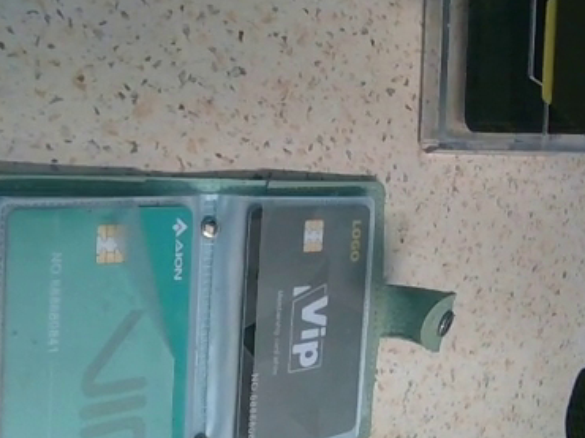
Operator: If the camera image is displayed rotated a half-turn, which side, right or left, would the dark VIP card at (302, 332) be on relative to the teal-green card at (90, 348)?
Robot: left
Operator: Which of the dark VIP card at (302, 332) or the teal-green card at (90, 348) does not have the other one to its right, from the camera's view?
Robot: the dark VIP card
